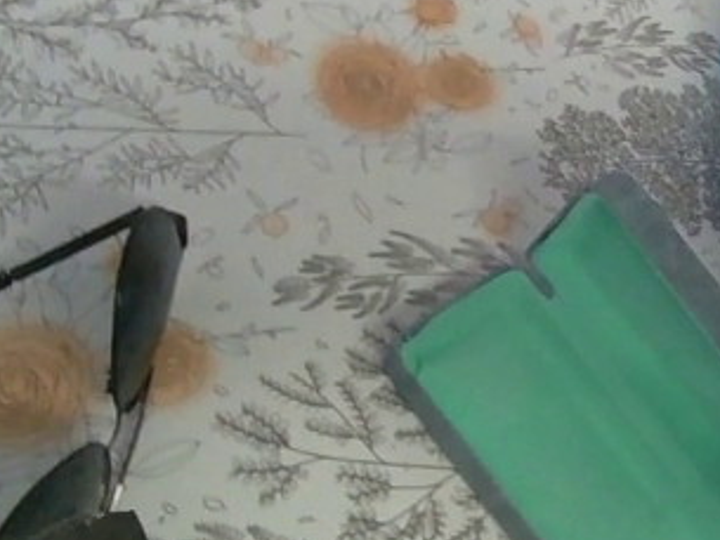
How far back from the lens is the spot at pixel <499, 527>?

36.4 centimetres

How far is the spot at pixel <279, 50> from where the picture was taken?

42.5 centimetres

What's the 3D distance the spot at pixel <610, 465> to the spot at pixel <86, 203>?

20.6 centimetres

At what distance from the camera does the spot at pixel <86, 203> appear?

37.9 centimetres

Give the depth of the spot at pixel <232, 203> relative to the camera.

39.2 centimetres

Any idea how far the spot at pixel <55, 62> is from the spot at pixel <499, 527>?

23.0 centimetres

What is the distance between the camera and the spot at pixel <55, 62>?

39.8 centimetres

